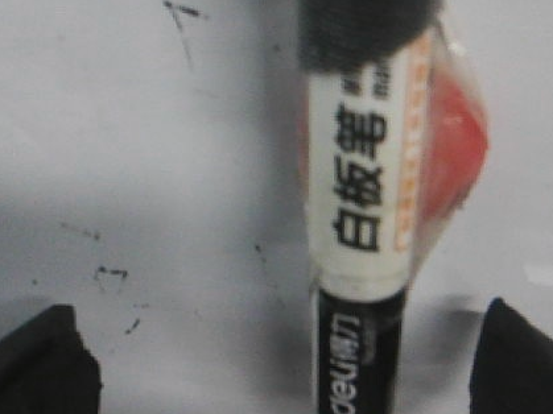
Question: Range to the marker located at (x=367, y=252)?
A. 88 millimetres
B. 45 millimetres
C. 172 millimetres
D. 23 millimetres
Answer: A.

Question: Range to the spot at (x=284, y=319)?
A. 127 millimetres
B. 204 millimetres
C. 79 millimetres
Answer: A.

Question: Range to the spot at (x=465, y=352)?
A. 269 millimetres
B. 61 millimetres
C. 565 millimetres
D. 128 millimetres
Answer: D.

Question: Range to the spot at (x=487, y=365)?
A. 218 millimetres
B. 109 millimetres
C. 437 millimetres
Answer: B.

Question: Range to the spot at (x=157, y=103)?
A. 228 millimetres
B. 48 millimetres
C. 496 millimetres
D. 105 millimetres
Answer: D.

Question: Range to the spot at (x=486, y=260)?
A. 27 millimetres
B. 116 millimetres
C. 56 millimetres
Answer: B.

